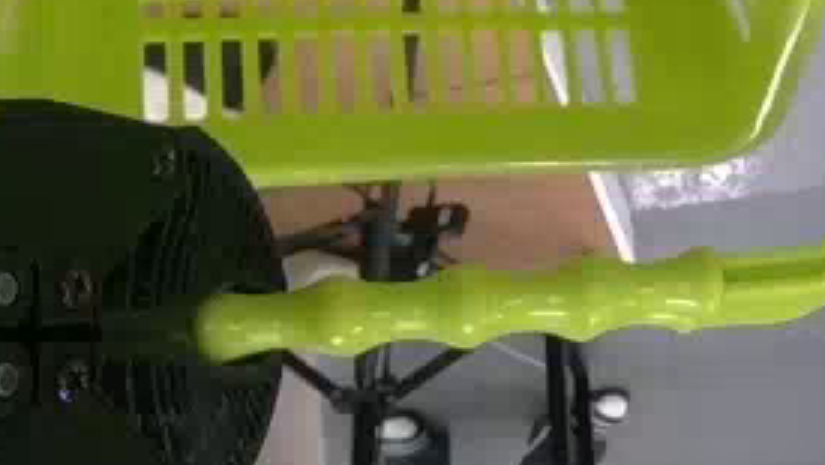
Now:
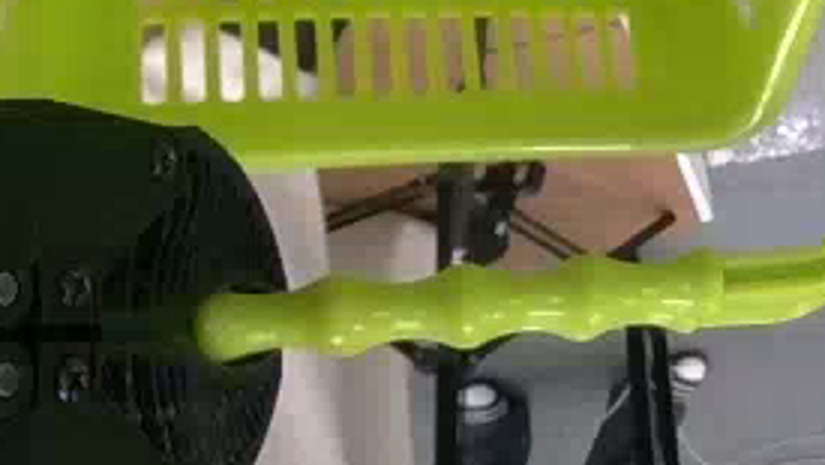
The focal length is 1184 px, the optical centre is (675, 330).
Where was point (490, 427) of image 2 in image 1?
[411, 460]
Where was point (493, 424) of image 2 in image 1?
[414, 457]
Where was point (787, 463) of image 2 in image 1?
out of view
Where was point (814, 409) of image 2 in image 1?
[734, 448]
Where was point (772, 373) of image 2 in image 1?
[693, 412]
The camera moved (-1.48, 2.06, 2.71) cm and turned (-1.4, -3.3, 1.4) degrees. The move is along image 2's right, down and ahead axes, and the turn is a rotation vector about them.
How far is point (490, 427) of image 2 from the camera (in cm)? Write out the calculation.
In image 1: (411, 460)
Lens distortion: small
Without the rotation = (411, 460) rotated by (1.4, 3.3, -1.4) degrees = (485, 435)
Shift in y = 435 − 427 = 8 px, too small to triangulate
Depth ≈ 221.8 cm
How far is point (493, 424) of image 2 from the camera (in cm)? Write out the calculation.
In image 1: (414, 457)
Lens distortion: small
Without the rotation = (414, 457) rotated by (1.4, 3.3, -1.4) degrees = (488, 432)
Shift in y = 432 − 424 = 8 px, too small to triangulate
Depth ≈ 221.9 cm
